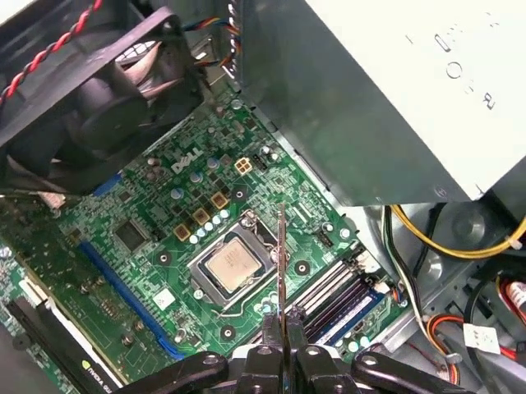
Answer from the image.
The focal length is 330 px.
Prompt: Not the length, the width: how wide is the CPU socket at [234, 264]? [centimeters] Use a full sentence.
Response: The physical width of the CPU socket at [234, 264] comes out to 4.5 cm.

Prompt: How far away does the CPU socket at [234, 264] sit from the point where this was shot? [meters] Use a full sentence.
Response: The estimated depth of the CPU socket at [234, 264] from the camera is 0.244 m.

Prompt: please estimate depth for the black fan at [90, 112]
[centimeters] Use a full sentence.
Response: The camera is separated from the black fan at [90, 112] by 13.5 cm.

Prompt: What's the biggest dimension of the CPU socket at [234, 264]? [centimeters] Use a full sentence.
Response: A ruler laid along the CPU socket at [234, 264] would read about 6.6 cm.

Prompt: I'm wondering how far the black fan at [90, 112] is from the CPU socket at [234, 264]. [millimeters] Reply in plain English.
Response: Straight-line distance, the CPU socket at [234, 264] to the black fan at [90, 112]: 147 mm.

